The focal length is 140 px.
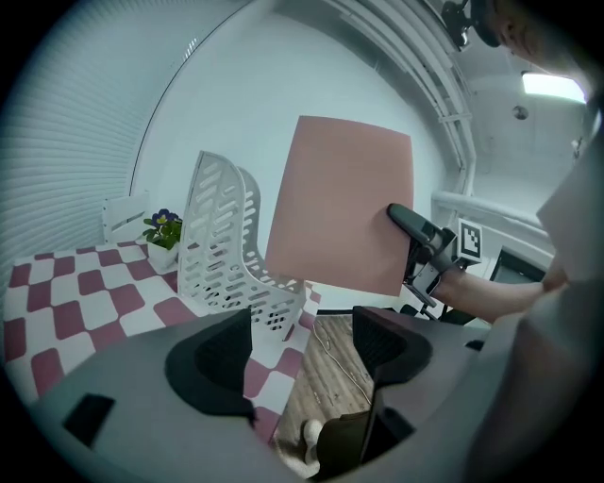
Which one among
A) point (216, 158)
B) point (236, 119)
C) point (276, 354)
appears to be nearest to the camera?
point (216, 158)

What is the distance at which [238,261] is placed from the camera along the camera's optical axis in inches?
9.46

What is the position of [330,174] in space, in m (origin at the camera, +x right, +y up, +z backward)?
(0.047, 0.110, -0.217)

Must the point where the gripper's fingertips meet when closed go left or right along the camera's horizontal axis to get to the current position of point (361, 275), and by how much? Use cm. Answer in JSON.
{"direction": "right", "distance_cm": 8.8}

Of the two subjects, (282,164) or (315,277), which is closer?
(315,277)

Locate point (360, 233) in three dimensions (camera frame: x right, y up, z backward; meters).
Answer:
(0.093, 0.014, -0.214)

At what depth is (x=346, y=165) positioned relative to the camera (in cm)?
21.3

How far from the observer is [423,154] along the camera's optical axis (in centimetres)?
123.1

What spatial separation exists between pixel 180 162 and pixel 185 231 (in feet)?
2.511

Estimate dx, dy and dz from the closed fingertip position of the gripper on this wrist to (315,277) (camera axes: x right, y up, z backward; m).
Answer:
(0.014, -0.004, -0.113)

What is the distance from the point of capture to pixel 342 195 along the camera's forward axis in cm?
21.6

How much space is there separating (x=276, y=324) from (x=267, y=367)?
0.088m

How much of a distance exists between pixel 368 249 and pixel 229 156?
0.907 metres

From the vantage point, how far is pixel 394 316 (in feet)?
0.199

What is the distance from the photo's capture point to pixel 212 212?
21.2 centimetres

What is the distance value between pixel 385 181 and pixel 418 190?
5.884 feet

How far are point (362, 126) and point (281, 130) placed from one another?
793 mm

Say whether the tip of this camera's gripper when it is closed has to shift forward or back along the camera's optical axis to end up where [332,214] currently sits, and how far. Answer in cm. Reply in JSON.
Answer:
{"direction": "forward", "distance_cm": 10.9}

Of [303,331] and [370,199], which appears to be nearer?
[370,199]

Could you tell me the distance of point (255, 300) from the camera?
265mm

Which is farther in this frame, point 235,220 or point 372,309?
point 235,220

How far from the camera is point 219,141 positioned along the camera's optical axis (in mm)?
664

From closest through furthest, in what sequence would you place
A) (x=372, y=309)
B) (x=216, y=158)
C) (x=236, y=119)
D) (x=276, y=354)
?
(x=372, y=309), (x=216, y=158), (x=276, y=354), (x=236, y=119)

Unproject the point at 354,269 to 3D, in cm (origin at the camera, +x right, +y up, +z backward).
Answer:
(8.3, -4.3, -21.5)

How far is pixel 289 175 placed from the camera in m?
0.226

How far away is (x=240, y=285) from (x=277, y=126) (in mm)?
959

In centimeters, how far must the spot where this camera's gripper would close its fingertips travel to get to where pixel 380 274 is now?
15.5
